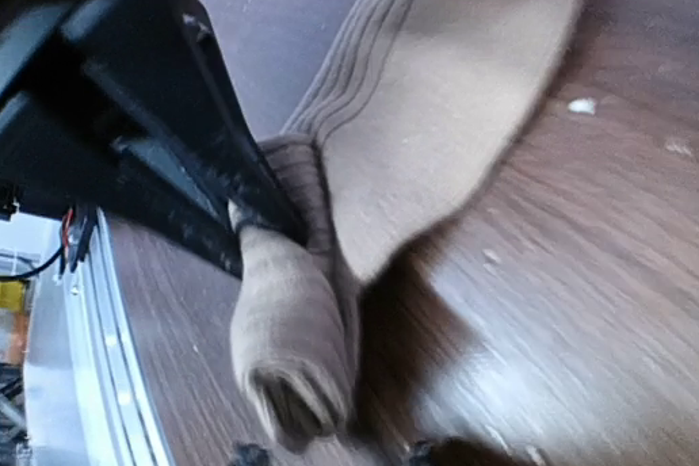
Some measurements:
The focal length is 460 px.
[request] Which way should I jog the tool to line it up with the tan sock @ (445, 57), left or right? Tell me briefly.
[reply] The answer is right.
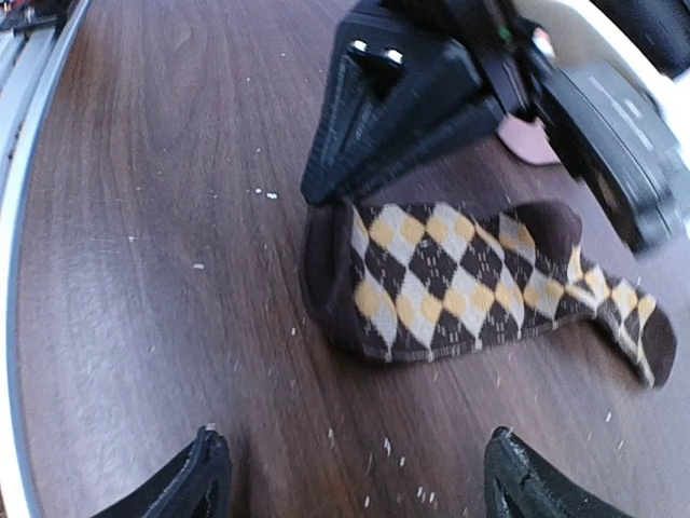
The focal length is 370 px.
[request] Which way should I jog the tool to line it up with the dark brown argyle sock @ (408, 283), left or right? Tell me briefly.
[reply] The answer is right.
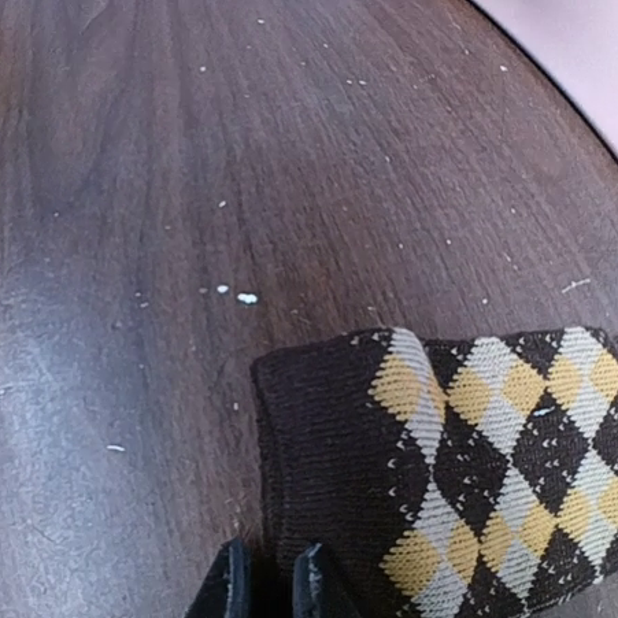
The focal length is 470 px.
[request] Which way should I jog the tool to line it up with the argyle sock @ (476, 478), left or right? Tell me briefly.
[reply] The answer is right.
